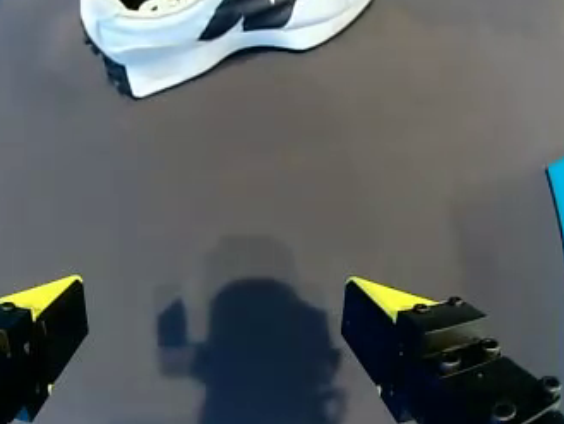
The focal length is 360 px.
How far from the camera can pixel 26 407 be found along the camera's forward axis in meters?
0.06

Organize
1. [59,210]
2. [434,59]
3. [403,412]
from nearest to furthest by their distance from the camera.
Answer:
[403,412]
[59,210]
[434,59]

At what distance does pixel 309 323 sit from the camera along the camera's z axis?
27.3cm

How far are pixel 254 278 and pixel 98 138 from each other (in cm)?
18.0

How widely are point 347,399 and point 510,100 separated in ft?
1.07

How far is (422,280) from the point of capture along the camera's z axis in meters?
0.28

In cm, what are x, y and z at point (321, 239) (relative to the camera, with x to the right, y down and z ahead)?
(3.1, 2.2, 28.3)

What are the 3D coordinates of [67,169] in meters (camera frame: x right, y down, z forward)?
(-0.186, -0.033, 0.274)

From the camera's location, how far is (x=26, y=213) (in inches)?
10.42

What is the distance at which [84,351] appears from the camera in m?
0.25

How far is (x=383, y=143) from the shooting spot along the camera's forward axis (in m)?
0.30

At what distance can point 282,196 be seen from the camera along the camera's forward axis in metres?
0.28

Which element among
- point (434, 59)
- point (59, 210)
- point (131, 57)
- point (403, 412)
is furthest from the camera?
point (434, 59)

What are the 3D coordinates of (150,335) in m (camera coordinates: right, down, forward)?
(-0.099, 0.101, 0.261)

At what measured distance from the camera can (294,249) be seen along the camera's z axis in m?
0.28

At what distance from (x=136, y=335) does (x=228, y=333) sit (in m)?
0.07

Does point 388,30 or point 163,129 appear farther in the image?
point 388,30

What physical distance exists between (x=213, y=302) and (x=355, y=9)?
28.2 centimetres

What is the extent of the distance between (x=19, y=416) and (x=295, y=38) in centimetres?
31.5

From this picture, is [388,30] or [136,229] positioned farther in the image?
[388,30]

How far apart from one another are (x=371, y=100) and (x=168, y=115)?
17.9 cm

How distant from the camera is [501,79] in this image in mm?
321
